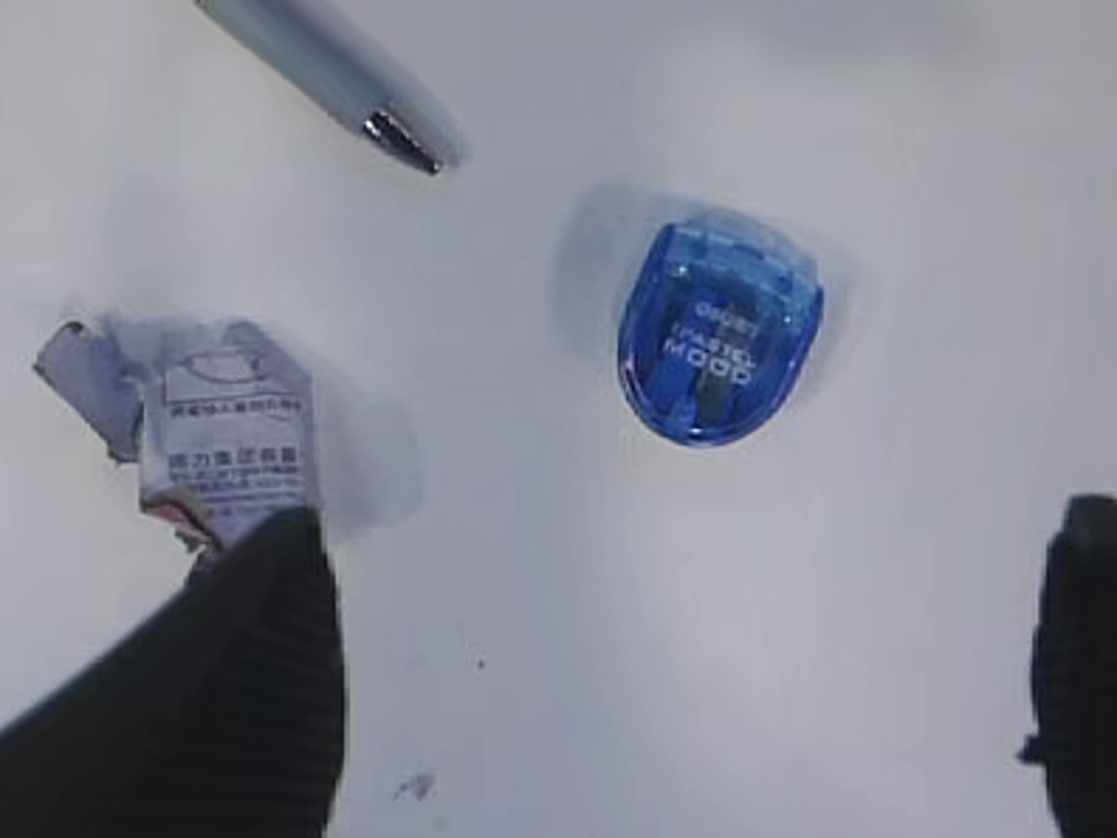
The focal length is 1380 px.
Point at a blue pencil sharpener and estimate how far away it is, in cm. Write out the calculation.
Location: (717, 331)
Edges: (665, 438), (764, 226)
Apparent size = √((764 − 665)² + (438 − 226)²) = 234 px
True size ≈ 4.8 cm
Depth = focal length × true size / apparent size = 1380 × 4.8 / 234 = 28.3 cm
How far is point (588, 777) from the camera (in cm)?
29.2
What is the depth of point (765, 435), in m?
0.286
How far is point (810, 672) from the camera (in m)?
0.290
